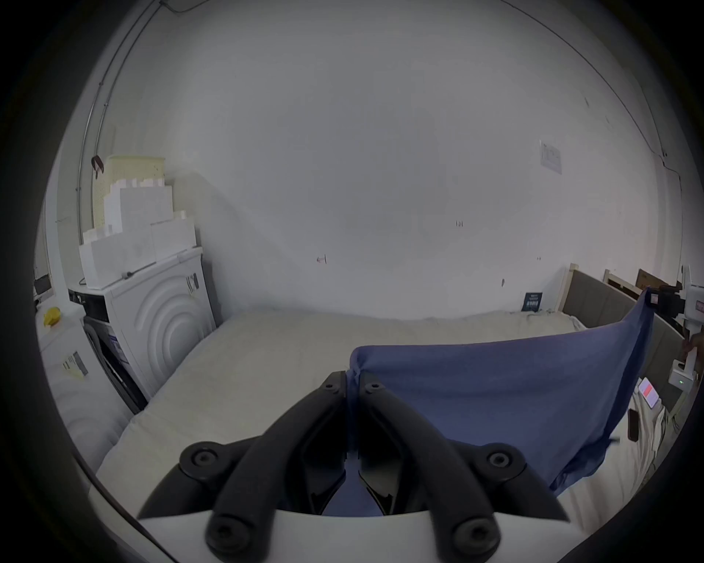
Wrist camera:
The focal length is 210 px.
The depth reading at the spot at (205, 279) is 100 cm.
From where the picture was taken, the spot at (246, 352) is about 67 cm away.
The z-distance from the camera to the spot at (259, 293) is 102 cm.
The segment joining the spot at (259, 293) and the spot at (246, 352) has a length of 41 cm.
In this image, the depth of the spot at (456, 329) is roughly 87 cm.
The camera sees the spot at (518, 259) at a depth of 92 cm.
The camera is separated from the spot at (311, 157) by 80 cm.
